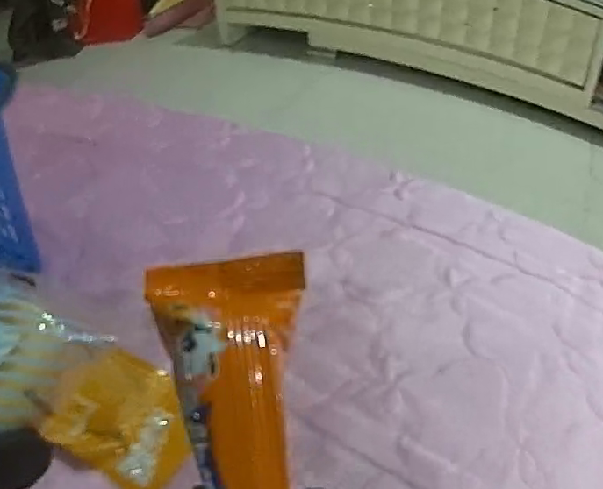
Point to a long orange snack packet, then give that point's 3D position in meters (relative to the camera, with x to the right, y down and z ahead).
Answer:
(247, 402), at (-0.009, 0.028, 0.091)

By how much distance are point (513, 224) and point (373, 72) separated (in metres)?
1.206

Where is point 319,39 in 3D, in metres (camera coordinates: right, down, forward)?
(0.057, -0.591, 1.463)

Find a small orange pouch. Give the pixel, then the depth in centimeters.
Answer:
(124, 420), 20.5 centimeters

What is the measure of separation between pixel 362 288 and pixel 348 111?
105.0cm

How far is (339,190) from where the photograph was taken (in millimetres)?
340

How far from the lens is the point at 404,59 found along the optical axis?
1387 mm

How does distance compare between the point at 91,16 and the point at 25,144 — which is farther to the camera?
the point at 91,16

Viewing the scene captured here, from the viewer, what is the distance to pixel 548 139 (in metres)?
1.212

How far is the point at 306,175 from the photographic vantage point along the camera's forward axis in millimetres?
353

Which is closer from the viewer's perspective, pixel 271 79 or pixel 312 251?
pixel 312 251

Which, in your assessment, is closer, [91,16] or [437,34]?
[437,34]

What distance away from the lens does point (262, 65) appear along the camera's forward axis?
1472 millimetres

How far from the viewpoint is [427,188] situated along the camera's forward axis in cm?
34.3

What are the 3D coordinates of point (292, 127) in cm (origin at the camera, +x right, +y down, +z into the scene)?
(-1.7, -27.1, 121.6)

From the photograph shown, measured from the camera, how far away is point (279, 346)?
0.101 meters

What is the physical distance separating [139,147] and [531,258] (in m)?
0.280

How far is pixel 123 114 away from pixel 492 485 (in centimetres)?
38.8

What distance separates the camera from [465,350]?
24.9 cm
